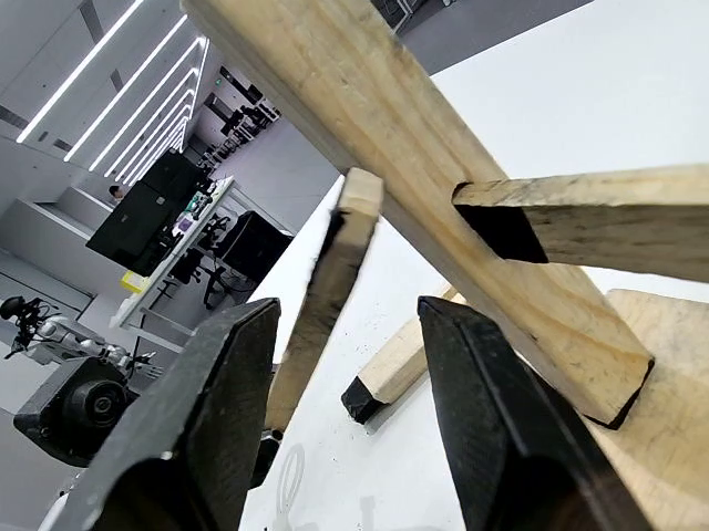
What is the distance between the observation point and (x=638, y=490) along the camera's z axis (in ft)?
0.42

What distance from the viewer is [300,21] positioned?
87 millimetres

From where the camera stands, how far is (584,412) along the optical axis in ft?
0.50

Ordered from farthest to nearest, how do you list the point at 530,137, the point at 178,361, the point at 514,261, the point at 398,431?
the point at 530,137 → the point at 398,431 → the point at 514,261 → the point at 178,361

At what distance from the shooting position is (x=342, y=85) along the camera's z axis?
0.300ft

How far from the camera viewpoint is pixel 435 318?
0.276 feet

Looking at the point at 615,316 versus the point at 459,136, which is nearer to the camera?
the point at 459,136

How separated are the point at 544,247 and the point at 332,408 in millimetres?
282

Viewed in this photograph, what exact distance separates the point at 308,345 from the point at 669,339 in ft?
0.52

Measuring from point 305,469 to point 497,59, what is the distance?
57.5 cm

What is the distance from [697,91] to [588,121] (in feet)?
0.24

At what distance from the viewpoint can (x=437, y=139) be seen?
0.10 m

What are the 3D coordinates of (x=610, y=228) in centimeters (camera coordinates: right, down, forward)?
(5.5, -1.2, 7.1)

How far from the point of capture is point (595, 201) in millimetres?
68

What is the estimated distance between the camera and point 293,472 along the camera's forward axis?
322 mm

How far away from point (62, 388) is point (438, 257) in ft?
0.78

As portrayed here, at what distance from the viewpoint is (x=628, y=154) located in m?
0.24

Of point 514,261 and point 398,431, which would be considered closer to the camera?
point 514,261

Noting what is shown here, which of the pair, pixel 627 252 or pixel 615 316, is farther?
pixel 615 316

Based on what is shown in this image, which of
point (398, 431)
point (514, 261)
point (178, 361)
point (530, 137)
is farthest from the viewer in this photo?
point (530, 137)

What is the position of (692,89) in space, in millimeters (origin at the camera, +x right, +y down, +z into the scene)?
(243, -141, 233)

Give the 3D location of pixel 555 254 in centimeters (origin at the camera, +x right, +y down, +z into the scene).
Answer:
(5.4, -0.8, 9.0)
